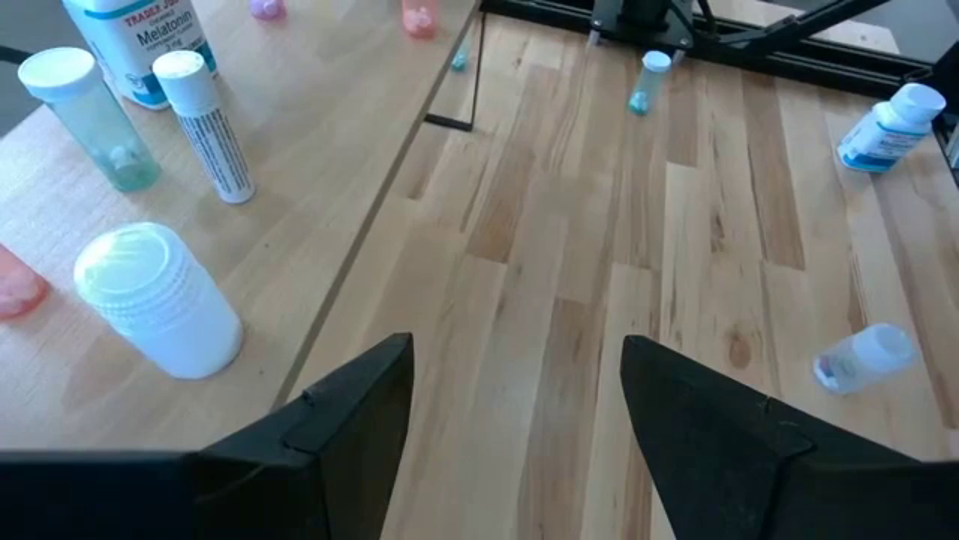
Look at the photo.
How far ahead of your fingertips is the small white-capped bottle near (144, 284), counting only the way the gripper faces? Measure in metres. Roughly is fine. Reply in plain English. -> The axial distance from the jaws to the small white-capped bottle near (144, 284) is 0.04 metres.
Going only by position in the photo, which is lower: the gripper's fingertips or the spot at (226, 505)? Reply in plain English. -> The spot at (226, 505) is lower in the photo.
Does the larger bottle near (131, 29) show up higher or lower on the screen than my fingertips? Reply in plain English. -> The larger bottle near (131, 29) is higher in the photo.
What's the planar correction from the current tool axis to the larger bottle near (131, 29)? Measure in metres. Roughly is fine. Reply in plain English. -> The alignment correction needed for the larger bottle near (131, 29) in the tool frame is 0.18 metres left and 0.09 metres up.
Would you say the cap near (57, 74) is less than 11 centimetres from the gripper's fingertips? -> no
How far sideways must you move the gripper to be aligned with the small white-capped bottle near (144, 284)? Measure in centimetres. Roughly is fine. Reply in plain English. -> Seen from the wrist camera, the small white-capped bottle near (144, 284) is offset from the fingertips by 11 centimetres left.
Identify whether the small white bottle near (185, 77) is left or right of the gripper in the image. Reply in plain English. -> The lateral correction needed for the small white bottle near (185, 77) is to the left.
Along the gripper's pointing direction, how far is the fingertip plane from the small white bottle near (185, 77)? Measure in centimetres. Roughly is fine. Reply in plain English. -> In the gripper's forward direction, the gap from the tips to the small white bottle near (185, 77) measures 10 centimetres.
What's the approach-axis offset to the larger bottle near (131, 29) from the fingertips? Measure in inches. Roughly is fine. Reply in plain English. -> For the fingertips to be even with the larger bottle near (131, 29), the arm must advance 7 inches.
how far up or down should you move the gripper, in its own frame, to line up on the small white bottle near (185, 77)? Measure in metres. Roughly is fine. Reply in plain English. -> The gripper's vertical error to the small white bottle near (185, 77), expressed in its own frame, is 0.06 metres up.
